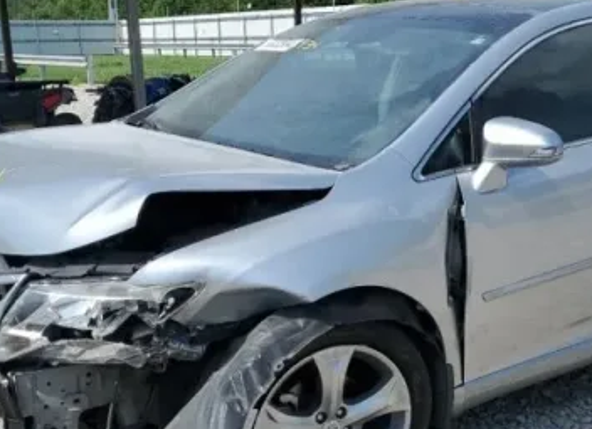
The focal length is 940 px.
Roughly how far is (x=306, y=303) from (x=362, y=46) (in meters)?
1.45

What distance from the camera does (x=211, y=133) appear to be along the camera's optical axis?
153 inches

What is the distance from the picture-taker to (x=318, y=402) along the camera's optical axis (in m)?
3.03

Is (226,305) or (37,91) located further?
(37,91)

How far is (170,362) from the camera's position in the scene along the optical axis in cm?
292

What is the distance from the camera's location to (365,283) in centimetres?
301

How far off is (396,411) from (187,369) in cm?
73

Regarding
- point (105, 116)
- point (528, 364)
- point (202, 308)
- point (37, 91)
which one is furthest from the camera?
point (105, 116)

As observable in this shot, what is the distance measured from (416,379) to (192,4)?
65.5 metres

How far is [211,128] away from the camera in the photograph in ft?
12.9

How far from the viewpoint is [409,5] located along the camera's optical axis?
4268mm

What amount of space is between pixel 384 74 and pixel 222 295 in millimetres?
1314

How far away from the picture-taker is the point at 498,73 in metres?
3.47

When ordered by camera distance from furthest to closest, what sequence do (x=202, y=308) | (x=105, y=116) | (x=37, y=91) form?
(x=105, y=116)
(x=37, y=91)
(x=202, y=308)

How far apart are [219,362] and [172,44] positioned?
39525 millimetres

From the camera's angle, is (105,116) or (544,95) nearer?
(544,95)

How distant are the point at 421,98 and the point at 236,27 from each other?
119 feet

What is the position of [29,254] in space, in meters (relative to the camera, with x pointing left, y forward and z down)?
(0.83, 3.06, 0.13)

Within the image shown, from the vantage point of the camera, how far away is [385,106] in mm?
3498

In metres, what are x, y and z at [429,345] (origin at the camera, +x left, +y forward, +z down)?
(-0.46, 3.21, 0.45)

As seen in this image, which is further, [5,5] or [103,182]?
[5,5]

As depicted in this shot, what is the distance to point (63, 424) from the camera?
283cm

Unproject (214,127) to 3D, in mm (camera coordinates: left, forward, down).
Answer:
(329, 3939, -357)
